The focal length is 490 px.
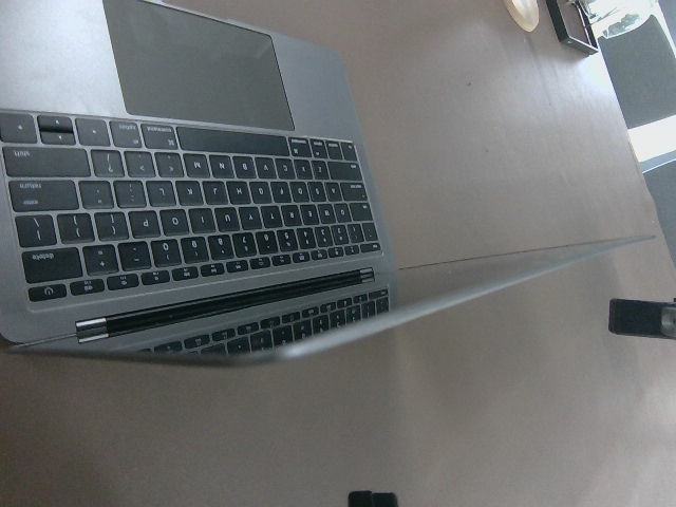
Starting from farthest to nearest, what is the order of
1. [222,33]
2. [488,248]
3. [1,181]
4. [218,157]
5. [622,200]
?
[622,200] > [488,248] > [222,33] > [218,157] > [1,181]

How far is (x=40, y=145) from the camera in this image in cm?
26.5

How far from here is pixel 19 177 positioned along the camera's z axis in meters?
0.25

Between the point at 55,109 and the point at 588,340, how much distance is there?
2.403ft

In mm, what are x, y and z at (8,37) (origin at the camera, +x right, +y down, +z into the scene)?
(-180, -120, 267)

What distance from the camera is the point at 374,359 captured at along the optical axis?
41.2 cm

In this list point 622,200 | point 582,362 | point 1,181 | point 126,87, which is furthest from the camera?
point 622,200

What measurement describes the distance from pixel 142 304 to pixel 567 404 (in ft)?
1.85

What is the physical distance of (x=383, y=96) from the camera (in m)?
0.52

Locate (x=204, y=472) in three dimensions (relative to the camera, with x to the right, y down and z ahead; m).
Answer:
(-0.080, 0.128, 0.291)

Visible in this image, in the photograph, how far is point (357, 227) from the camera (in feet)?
1.39

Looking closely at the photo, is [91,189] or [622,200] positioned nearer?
[91,189]

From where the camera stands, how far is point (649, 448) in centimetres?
79.5

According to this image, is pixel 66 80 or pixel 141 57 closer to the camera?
pixel 66 80

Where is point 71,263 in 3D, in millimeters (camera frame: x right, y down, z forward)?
(-142, 4, 261)

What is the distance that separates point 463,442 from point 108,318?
13.60 inches

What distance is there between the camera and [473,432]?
1.581 feet

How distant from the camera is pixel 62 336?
250 mm

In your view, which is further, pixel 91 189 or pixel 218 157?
pixel 218 157

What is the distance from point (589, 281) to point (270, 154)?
0.63 metres

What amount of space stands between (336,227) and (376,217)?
0.184 feet

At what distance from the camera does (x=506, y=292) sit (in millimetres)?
597

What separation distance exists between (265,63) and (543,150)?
560 mm
